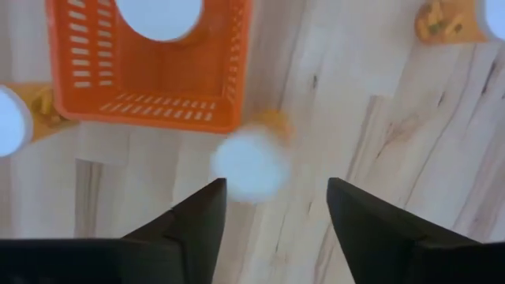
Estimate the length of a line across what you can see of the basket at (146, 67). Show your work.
Actual span ≈ 11.5 cm
Edges: (51, 67), (246, 67)
Apparent span = 246 - 51 = 195 px
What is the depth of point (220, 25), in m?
0.201
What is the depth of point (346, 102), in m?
0.224
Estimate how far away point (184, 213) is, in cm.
7.1
